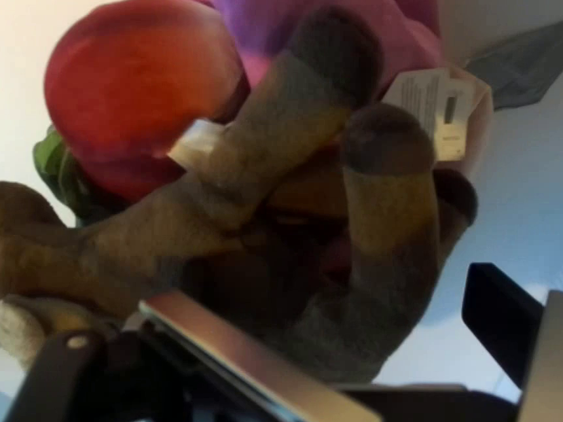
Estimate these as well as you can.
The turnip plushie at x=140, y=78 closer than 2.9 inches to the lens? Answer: no
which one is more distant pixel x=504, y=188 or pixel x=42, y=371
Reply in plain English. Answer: My answer is pixel x=504, y=188.
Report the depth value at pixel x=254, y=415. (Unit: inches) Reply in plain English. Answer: Roughly 3 inches from the viewpoint.
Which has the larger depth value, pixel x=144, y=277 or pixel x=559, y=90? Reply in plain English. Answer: Pixel x=559, y=90 is farther.
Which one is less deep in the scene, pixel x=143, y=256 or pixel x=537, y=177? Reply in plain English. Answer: Pixel x=143, y=256 is closest.
